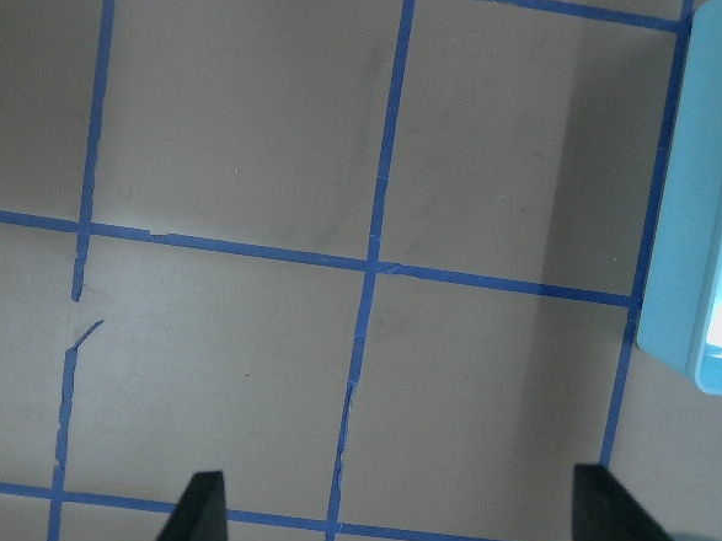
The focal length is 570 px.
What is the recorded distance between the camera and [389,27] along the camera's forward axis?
0.480m

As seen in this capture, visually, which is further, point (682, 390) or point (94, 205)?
point (682, 390)

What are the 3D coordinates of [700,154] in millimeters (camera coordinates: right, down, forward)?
(266, -91, 452)

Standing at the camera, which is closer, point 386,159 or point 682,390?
point 386,159

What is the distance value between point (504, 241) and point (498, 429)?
0.170 metres

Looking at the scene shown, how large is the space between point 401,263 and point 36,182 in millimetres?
316

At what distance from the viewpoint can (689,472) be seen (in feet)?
1.743

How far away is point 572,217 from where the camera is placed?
503 millimetres

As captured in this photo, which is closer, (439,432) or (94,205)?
(94,205)

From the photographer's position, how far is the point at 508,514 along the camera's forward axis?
526mm

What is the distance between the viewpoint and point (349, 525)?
20.45 inches

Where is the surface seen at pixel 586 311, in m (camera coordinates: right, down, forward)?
(0.200, 0.037, 0.512)

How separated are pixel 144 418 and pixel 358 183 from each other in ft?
0.914

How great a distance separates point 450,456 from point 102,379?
316 millimetres

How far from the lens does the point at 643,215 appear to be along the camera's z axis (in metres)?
0.506

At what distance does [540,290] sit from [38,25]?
47.8cm

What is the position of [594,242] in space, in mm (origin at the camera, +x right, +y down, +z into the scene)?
(205, -24, 506)

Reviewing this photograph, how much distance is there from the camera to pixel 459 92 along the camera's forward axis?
1.599 feet

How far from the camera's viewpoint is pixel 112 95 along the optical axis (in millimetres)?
473

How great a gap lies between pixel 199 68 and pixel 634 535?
463 mm

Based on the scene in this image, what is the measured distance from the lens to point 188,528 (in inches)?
4.59
